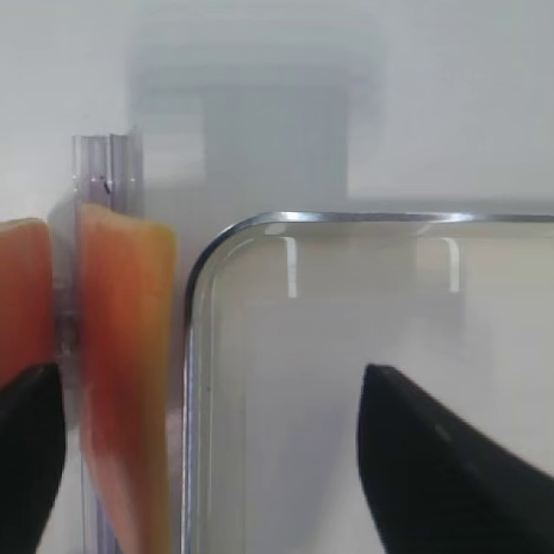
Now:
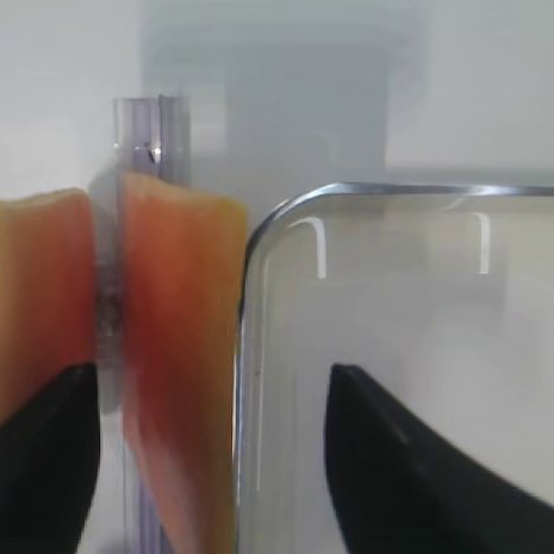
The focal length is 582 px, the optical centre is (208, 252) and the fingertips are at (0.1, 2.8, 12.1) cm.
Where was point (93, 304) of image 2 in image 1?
[51, 325]
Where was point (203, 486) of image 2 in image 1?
[142, 484]
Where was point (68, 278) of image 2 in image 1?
[23, 298]
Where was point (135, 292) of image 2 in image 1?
[88, 313]
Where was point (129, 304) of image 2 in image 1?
[83, 325]
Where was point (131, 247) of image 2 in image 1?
[85, 272]
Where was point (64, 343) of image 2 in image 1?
[19, 357]
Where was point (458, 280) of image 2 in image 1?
[420, 298]
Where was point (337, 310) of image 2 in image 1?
[291, 328]
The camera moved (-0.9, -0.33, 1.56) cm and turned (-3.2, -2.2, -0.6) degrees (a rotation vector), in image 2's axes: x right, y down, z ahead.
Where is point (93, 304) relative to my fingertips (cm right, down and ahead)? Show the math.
Match in image 1: (51, 325)
Lens distortion: small
With the camera's turn undone = (51, 325) rotated by (3.2, 2.2, 0.6) degrees = (75, 290)
Disparity in x = 75 - 93 = -18 px
Pixels from centre = 75 - 208 = -133 px
Depth = (focal length * move right - pixels from centre * move ahead) / disparity = (582 * (-0.9) - (-133) * 1.56) / (-18) = (-523.8 - (-207.48)) / (-18) = -316.32 / (-18) = 17.6 cm
Right of the camera = (x - centre x) * depth / focal length = (93 - 208) * 17.6 / 582 = -3.5 cm
Down from the camera = (y - centre y) * depth / focal length = (304 - 252) * 17.6 / 582 = 1.6 cm
From the fingertips = (right, down, depth) - fingertips = (-3.5, 1.6, 17.6) - (0.1, 2.8, 12.1) = (-3.6, -1.2, 5.5) cm
Between the fingers? no
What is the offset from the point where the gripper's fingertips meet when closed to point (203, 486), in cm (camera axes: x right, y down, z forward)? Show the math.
Match in image 1: (142, 484)
Lens distortion: small
With the camera's turn undone = (142, 484) rotated by (3.2, 2.2, 0.6) degrees = (163, 446)
Disparity in x = 163 - 203 = -40 px
Pixels from centre = 163 - 208 = -45 px
Depth = (focal length * move right - pixels from centre * move ahead) / disparity = (582 * (-0.9) - (-45) * 1.56) / (-40) = (-523.8 - (-70.2)) / (-40) = -453.6 / (-40) = 11.3 cm
Right of the camera = (x - centre x) * depth / focal length = (203 - 208) * 11.3 / 582 = -0.1 cm
Down from the camera = (y - centre y) * depth / focal length = (486 - 252) * 11.3 / 582 = 4.5 cm
From the fingertips = (right, down, depth) - fingertips = (-0.1, 4.5, 11.3) - (0.1, 2.8, 12.1) = (-0.2, 1.7, -0.8) cm
Between the fingers? maybe
